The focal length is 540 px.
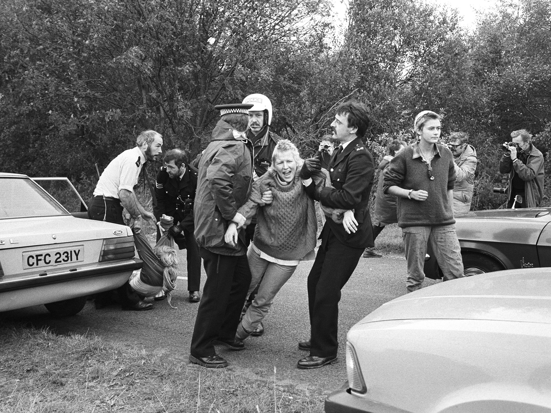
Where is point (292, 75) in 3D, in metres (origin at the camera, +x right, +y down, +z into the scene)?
(0.53, -4.00, 16.50)

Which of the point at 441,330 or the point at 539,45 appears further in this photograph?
the point at 539,45

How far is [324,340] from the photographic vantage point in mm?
4039

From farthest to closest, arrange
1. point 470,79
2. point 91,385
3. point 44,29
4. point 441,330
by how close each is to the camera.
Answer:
1. point 470,79
2. point 44,29
3. point 91,385
4. point 441,330

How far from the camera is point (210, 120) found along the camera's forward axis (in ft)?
54.7

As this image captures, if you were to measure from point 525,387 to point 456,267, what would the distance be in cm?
316

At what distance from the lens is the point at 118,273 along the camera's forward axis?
517 cm

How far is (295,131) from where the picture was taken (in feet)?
54.9

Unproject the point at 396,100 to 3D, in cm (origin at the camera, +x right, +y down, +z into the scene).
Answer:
(386, -339, 1725)

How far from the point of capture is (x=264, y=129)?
527 centimetres

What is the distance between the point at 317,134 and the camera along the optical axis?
16266 mm

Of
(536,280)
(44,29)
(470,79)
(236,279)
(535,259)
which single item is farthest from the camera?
(470,79)

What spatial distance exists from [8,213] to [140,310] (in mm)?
1684

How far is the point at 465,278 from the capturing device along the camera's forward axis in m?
2.90

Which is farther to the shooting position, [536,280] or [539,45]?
[539,45]

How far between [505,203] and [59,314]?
37.8ft

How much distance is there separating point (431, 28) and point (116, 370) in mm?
17665

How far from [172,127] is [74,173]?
575 centimetres

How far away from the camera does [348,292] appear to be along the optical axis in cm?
646

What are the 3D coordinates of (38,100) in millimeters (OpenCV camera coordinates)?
(-7001, -3124, 15977)

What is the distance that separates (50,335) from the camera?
181 inches

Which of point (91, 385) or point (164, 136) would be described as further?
point (164, 136)

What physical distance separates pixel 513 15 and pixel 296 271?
602 inches
